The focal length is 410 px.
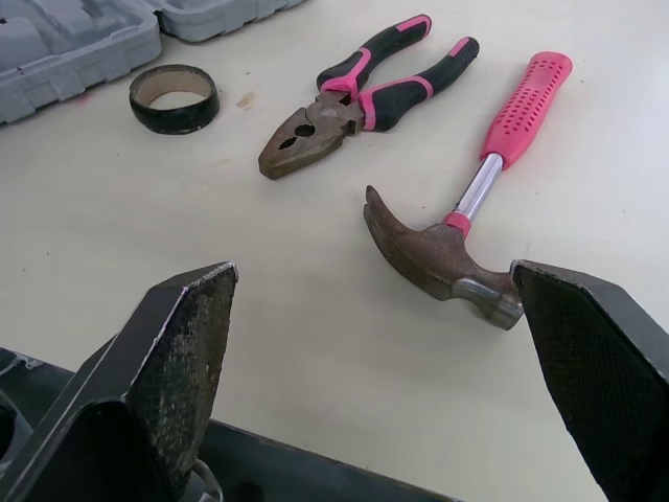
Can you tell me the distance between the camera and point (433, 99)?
0.715 ft

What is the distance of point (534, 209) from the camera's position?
6.76 inches

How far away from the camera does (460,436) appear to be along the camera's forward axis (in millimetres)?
121

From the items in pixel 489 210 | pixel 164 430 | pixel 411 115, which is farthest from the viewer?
pixel 411 115

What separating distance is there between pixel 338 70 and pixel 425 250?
0.116 meters

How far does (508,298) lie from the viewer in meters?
0.139

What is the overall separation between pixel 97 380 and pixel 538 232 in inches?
6.30

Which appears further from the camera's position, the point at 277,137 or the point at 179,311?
the point at 277,137

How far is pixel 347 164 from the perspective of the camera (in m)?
0.188

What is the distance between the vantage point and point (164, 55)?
23.6 cm

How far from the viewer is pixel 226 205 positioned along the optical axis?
17.1 cm

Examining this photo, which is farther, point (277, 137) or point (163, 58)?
point (163, 58)

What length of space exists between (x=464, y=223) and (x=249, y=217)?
0.283 feet

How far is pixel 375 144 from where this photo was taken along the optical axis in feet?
0.644

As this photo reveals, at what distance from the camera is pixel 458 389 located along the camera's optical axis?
129 millimetres

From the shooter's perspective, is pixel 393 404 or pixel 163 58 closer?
pixel 393 404

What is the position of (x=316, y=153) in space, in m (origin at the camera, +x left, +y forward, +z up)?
(0.009, 0.187, 0.044)

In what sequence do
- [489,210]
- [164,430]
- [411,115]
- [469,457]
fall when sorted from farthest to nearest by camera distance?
[411,115] → [489,210] → [469,457] → [164,430]

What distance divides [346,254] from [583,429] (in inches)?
3.98

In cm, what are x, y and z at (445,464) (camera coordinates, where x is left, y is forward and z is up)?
(-3.2, 11.7, -6.2)

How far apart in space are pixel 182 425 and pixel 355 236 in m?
0.108

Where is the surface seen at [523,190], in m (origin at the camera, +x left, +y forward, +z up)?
(-0.082, 0.178, 0.026)
